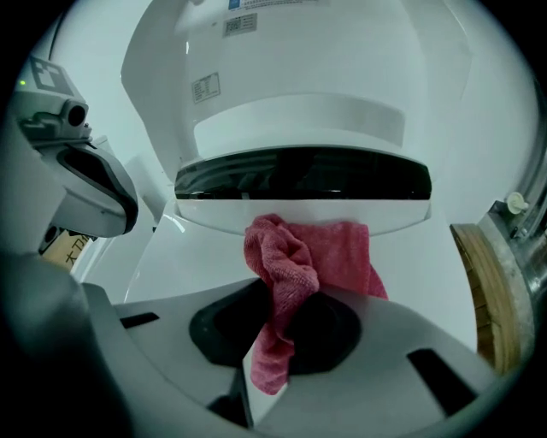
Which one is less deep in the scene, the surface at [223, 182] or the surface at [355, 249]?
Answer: The surface at [355, 249].
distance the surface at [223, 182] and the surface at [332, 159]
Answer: Around 10.4 cm.
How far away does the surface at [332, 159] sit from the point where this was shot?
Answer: Around 10.1 cm.
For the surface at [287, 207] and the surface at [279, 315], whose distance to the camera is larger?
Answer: The surface at [287, 207].
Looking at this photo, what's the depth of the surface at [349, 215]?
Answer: Around 10.1 cm.
